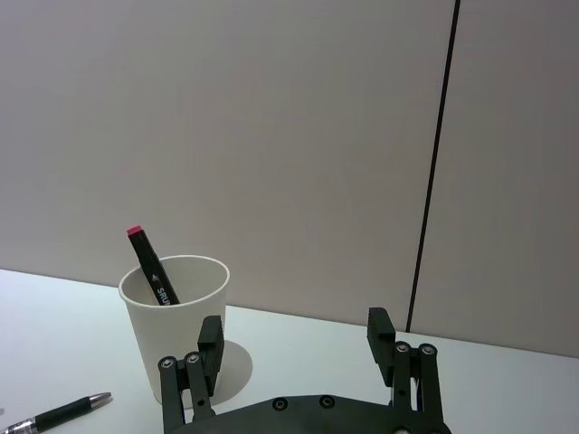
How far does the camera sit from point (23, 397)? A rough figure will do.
Roughly 13 inches from the viewpoint.
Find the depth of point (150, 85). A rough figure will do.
About 16 inches from the camera.
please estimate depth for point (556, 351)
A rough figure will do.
Point (556, 351) sits about 15 inches away.
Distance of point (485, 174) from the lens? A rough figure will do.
13 inches.
